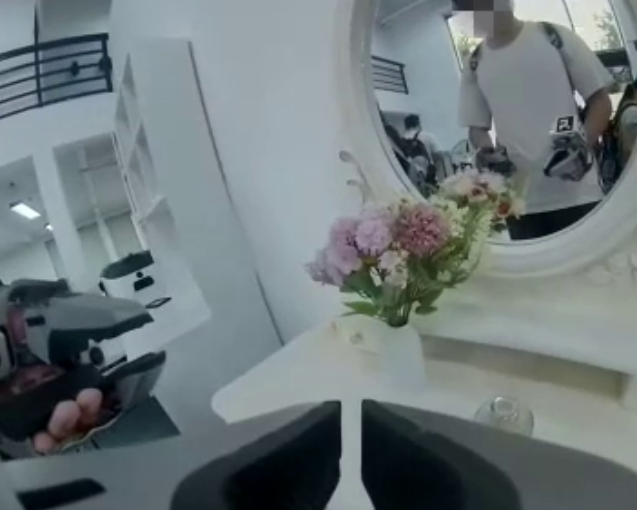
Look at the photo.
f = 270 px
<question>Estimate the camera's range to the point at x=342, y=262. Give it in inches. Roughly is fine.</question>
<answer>14in</answer>
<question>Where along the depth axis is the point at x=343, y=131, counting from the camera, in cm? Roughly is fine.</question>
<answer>52cm</answer>
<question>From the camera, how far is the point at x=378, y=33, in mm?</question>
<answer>413mm</answer>
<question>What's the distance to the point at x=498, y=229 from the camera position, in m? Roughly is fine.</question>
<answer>0.41m</answer>
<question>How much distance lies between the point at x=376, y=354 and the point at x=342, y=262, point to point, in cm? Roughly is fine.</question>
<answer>27cm</answer>
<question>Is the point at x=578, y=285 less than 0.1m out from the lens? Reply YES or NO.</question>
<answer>NO</answer>
